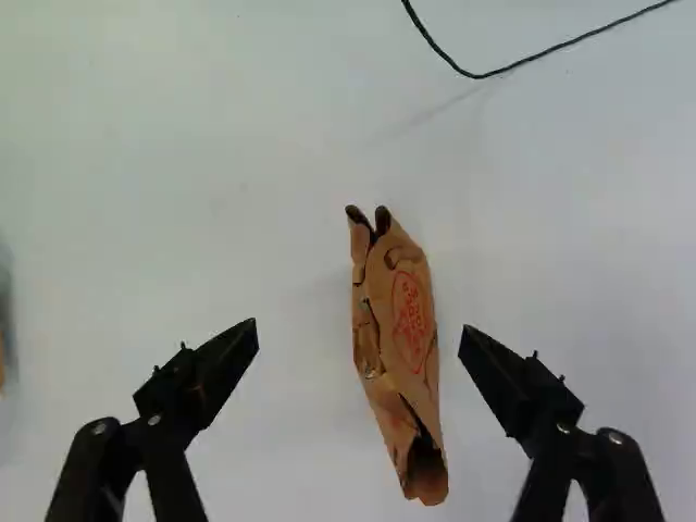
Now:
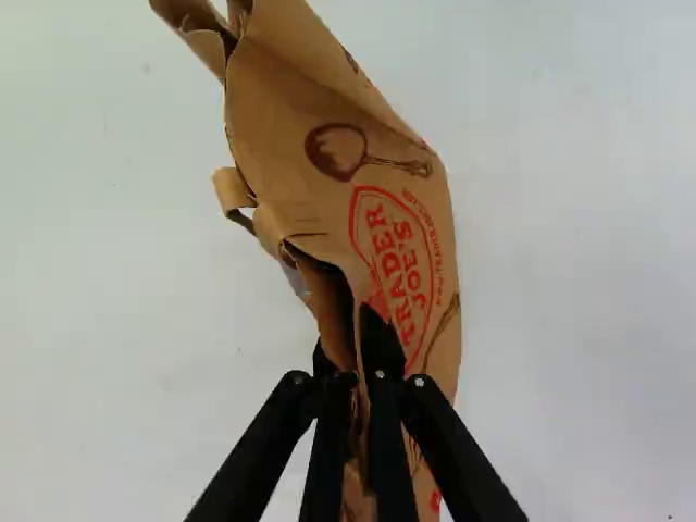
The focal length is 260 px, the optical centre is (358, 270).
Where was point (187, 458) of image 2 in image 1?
[245, 450]
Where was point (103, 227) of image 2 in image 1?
[204, 282]
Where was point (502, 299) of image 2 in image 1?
hidden
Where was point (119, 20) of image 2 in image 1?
[225, 154]
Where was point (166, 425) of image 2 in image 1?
[232, 424]
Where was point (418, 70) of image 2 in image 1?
[409, 193]
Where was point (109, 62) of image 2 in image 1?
[217, 179]
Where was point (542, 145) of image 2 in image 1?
[487, 238]
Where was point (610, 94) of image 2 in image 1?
[529, 207]
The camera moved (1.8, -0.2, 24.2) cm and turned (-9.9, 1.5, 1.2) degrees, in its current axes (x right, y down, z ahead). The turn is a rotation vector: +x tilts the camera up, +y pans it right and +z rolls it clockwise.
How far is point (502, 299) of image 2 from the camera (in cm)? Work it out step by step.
In image 1: hidden, so can't triangulate
Depth by eye ≈ 42.1 cm
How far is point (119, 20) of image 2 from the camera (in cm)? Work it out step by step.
In image 1: (225, 154)
Lens distortion: too large to triangulate
Depth by eye ≈ 46.5 cm
